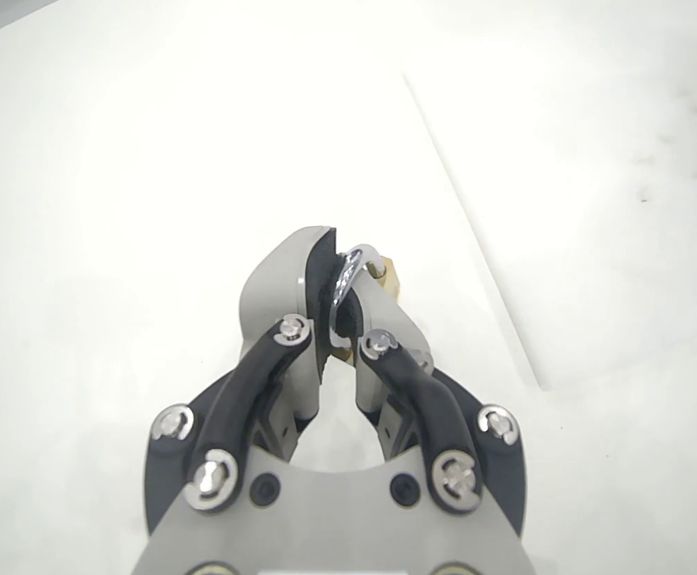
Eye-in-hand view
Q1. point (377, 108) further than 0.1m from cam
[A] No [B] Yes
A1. B

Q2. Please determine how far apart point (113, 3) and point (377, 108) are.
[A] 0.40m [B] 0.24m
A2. B

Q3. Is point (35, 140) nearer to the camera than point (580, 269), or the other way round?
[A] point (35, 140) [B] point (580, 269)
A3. B

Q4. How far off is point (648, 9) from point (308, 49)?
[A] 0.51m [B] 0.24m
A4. B

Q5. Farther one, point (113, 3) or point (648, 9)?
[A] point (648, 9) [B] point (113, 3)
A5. B

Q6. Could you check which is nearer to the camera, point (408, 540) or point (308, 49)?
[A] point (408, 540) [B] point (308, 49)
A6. A

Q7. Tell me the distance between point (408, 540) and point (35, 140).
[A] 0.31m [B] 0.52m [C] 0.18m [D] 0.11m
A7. A

